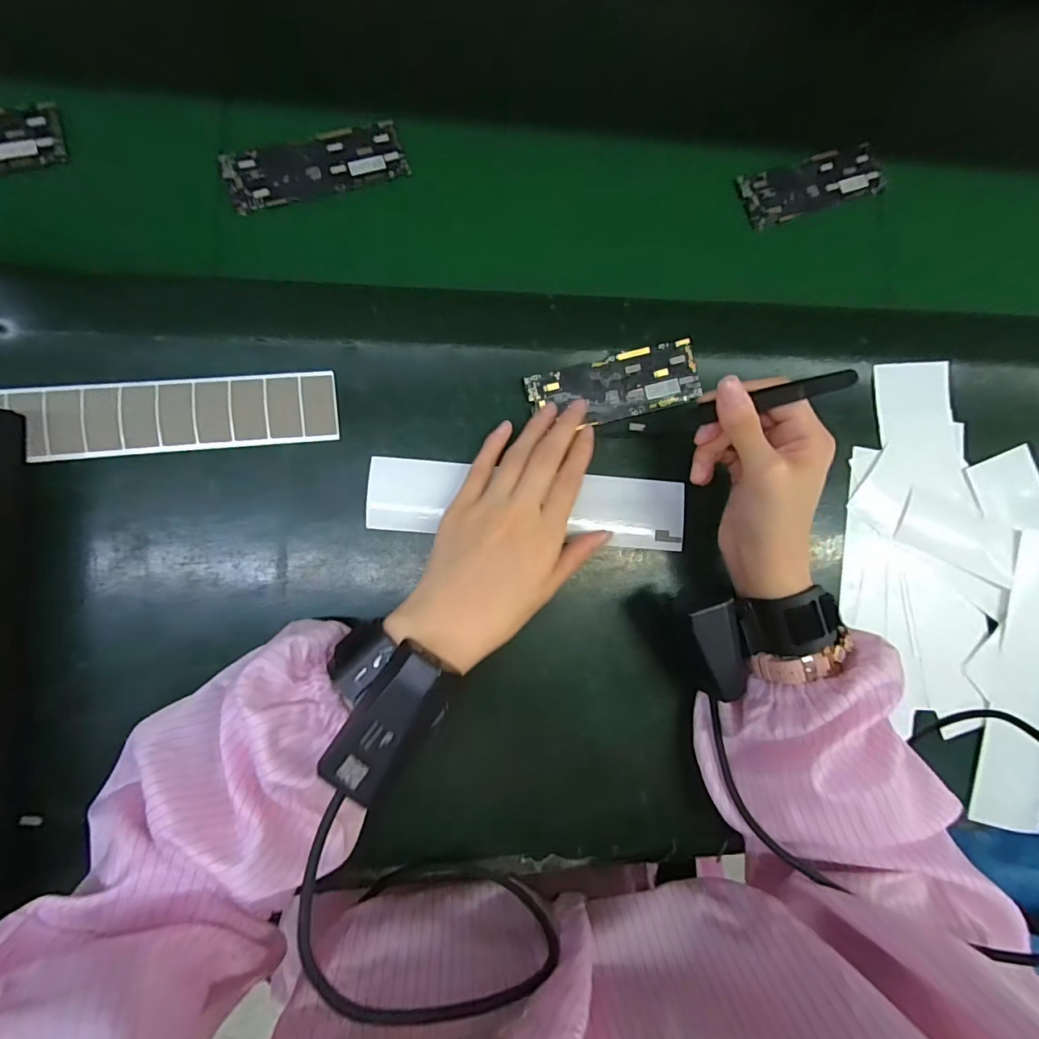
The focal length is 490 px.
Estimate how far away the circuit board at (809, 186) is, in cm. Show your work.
Edge pixels: (742, 208), (881, 166)
Real size ≈ 11.6 cm
Apparent size = √((881 − 742)² + (208 − 166)²) = 145 px
Distance from the camera = focal length × real size ÷ apparent size = 490 × 11.6 ÷ 145 = 39.2 cm
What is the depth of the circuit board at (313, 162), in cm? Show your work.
Edge pixels: (224, 186), (401, 145)
Real size ≈ 12.8 cm
Apparent size = √((401 − 224)² + (186 − 145)²) = 182 px
Distance from the camera = focal length × real size ÷ apparent size = 490 × 12.8 ÷ 182 = 34.5 cm
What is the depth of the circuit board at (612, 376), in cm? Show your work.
Edge pixels: (532, 411), (697, 367)
Real size ≈ 12.1 cm
Apparent size = √((697 − 532)² + (411 − 367)²) = 171 px
Distance from the camera = focal length × real size ÷ apparent size = 490 × 12.1 ÷ 171 = 34.7 cm
